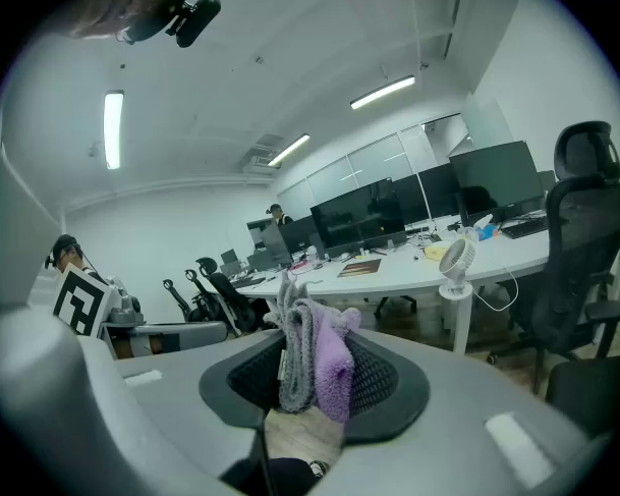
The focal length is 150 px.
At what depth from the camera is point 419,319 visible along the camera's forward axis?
113.4cm

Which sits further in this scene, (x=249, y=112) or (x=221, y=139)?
(x=221, y=139)

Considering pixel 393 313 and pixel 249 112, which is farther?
pixel 249 112

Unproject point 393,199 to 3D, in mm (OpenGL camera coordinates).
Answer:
(520, 308, -865)

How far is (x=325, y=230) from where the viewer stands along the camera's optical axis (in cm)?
118.2

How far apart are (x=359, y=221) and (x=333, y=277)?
43.3 centimetres

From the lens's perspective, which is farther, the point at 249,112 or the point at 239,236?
the point at 239,236

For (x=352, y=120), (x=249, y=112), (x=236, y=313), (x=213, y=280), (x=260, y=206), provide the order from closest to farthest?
(x=213, y=280), (x=236, y=313), (x=249, y=112), (x=352, y=120), (x=260, y=206)

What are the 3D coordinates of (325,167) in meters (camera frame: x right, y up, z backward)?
(0.371, 2.007, -3.570)

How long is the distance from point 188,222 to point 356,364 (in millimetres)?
3872

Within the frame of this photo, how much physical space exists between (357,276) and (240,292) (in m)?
1.087

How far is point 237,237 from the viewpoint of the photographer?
3624 millimetres

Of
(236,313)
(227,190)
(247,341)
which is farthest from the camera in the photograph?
(227,190)

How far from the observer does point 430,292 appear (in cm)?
48.8

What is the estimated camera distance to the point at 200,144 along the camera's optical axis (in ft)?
7.796

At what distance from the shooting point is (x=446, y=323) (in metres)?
0.904

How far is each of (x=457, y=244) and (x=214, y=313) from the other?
264.2 centimetres

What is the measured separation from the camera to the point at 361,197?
3.150 feet

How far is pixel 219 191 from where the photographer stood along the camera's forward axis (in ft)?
11.394

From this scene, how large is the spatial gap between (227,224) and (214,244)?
61.3 centimetres

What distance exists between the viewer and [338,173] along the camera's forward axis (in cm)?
344.0

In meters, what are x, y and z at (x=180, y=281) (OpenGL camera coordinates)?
(-2.544, -0.650, -2.487)

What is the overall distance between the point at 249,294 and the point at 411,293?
1.181m
